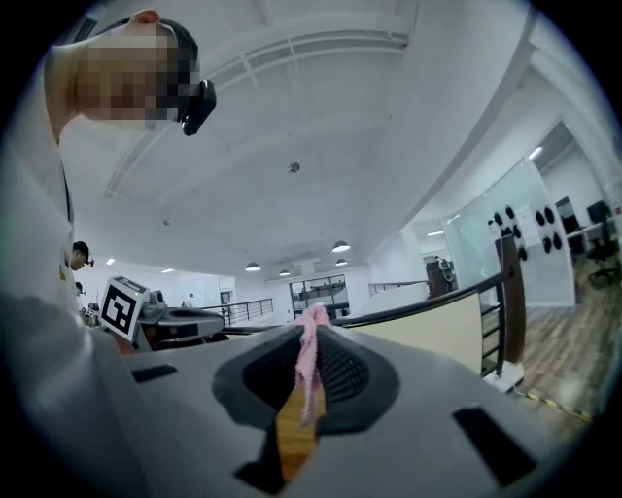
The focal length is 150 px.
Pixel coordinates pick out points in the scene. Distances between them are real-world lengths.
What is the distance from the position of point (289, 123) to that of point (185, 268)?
16.245 feet

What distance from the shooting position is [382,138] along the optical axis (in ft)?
7.213

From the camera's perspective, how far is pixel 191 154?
1848 millimetres

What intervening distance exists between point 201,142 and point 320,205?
10.153ft

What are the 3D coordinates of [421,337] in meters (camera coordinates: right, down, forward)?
(0.624, 0.487, 0.661)

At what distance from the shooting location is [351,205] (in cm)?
417.8

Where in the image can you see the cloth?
[311,369]

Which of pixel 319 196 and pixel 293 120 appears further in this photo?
pixel 319 196

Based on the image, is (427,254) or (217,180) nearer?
(217,180)

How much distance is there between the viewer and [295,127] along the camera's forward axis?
1932 millimetres

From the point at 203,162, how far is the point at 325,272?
6388mm

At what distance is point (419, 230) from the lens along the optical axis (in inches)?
130.31

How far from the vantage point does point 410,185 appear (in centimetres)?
194.6

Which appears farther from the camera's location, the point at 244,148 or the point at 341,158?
the point at 341,158

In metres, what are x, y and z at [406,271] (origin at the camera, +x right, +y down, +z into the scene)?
(2.345, 0.485, 3.291)

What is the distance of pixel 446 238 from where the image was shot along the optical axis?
2982mm

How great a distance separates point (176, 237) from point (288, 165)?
3.556 metres

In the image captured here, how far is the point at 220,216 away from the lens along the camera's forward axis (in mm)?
3612
